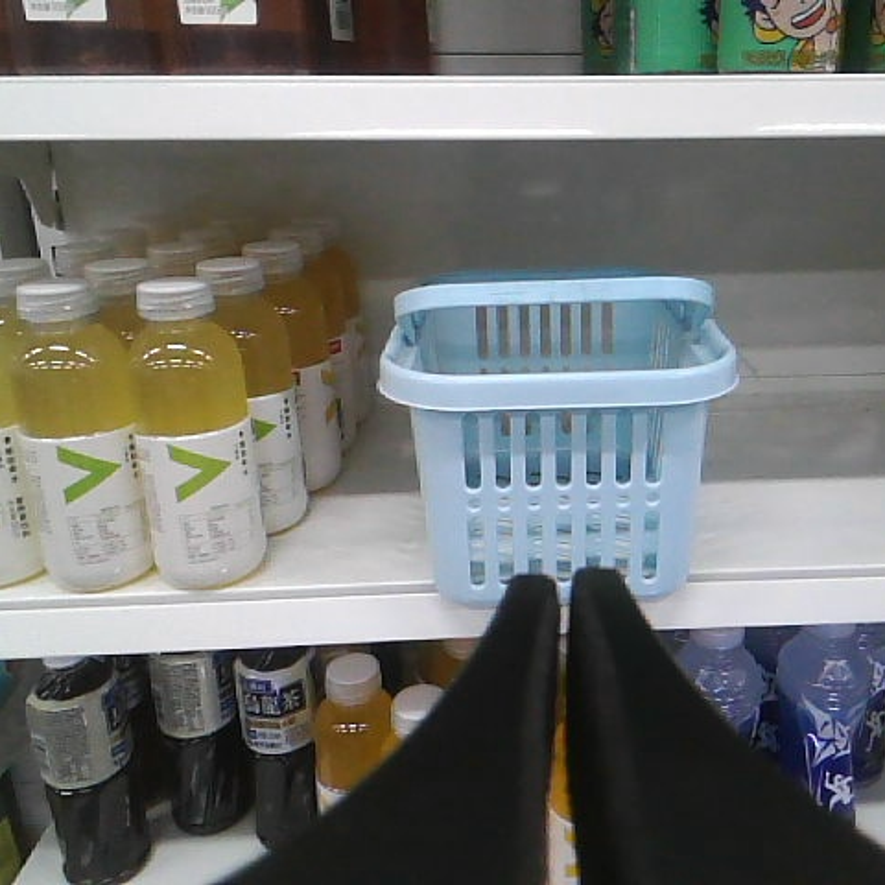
end effector to the basket axial ... 33 centimeters.
